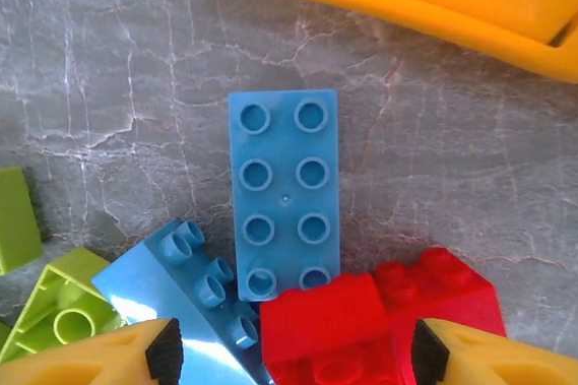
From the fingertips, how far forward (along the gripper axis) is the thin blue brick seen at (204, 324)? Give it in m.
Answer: 0.014 metres
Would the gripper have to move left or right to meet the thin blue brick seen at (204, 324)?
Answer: Left
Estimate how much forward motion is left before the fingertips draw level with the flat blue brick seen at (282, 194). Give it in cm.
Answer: 3.6 centimetres
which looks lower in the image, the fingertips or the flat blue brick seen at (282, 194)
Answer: The fingertips
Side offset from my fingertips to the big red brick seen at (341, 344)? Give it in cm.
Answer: 1.1 centimetres right
